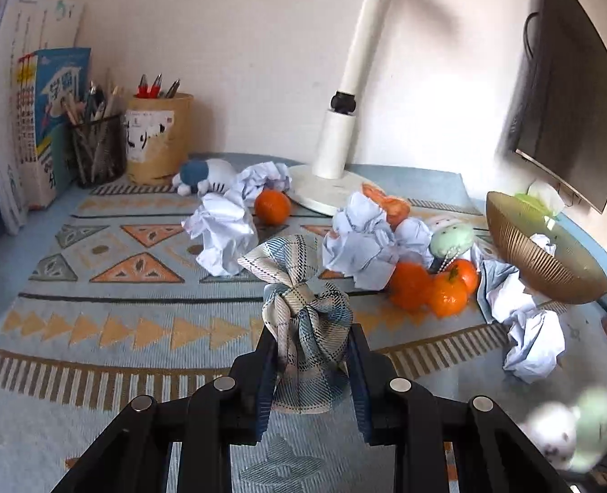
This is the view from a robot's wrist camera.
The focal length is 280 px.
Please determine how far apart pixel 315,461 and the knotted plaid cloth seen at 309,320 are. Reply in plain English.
~3.3 in

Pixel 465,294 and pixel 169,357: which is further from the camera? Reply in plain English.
Pixel 465,294 is the farther one.

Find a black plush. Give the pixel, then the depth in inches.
I can't answer that: there isn't a black plush in the photo.

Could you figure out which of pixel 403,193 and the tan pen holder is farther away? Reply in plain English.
The farther one is pixel 403,193.

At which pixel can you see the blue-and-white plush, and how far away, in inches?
205,175, 12.3 in

